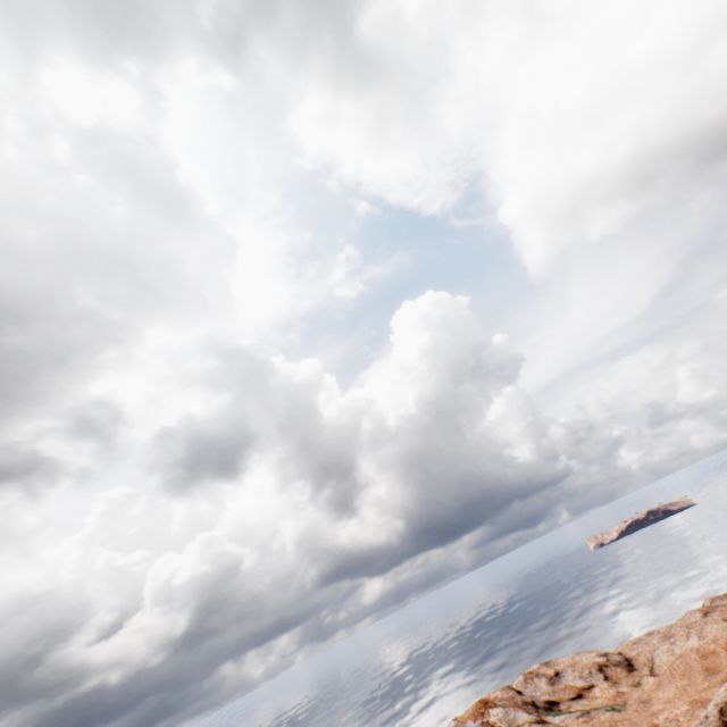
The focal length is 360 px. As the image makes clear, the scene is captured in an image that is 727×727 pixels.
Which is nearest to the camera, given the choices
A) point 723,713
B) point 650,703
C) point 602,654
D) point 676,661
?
point 723,713

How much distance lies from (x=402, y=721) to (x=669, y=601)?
6143cm

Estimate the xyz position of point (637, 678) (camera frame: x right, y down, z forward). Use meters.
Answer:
(23.51, 27.02, 31.16)

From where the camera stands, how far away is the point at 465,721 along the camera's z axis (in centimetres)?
2175

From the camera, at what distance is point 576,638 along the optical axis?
255 ft

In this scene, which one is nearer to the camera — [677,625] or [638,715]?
[638,715]

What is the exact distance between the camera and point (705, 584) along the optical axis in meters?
73.7

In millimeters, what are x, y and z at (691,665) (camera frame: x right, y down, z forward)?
(23934, 22026, 26547)

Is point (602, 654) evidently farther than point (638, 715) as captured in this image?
Yes

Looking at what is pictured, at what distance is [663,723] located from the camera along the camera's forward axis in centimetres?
1750

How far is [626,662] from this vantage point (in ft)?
111

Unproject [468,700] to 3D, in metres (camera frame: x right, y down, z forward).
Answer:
(21.32, 68.33, 73.75)

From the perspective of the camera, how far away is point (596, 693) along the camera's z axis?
29.2 m

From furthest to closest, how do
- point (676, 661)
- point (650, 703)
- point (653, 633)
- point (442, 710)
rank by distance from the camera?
point (442, 710) > point (653, 633) > point (676, 661) > point (650, 703)

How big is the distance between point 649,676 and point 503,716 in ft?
65.2

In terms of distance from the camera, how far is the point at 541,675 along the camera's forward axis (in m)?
32.9

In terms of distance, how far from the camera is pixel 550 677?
107ft

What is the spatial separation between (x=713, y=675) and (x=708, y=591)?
6714 cm

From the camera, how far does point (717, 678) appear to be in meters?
23.8

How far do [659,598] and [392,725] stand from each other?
64097 mm

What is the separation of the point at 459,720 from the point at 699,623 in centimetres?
2718

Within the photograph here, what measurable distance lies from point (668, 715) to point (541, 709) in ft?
38.2

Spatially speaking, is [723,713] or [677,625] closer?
[723,713]
